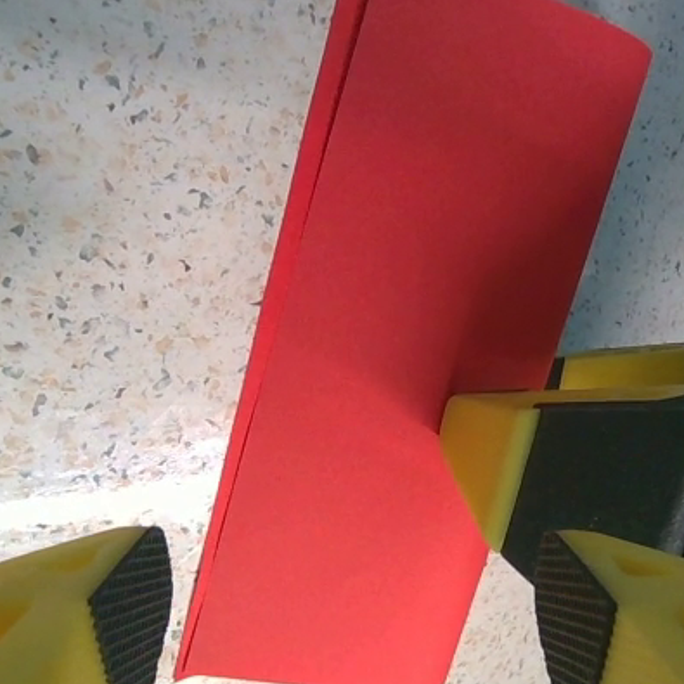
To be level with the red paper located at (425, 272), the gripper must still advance 9.7 cm.
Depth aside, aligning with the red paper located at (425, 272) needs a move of 1.9 cm to the right and 0.1 cm up.
